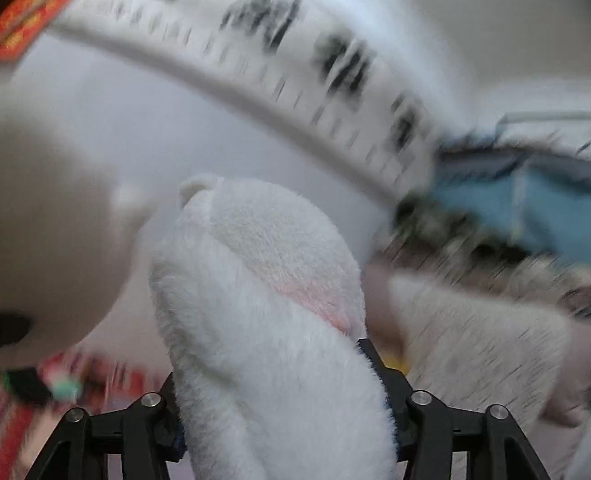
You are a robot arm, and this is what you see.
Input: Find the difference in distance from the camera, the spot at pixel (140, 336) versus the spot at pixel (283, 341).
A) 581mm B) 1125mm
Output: A)
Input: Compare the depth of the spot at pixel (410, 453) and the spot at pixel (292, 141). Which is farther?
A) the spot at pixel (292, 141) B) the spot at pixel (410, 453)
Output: A)
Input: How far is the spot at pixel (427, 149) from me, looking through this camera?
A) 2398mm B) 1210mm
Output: B)
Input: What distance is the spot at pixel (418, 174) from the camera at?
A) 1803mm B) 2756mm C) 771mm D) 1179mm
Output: D)
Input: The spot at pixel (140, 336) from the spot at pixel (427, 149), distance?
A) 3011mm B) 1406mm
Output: B)
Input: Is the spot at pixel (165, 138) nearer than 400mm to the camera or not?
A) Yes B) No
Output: B)
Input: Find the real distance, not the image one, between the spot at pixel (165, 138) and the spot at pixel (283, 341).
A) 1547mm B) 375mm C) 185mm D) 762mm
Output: D)
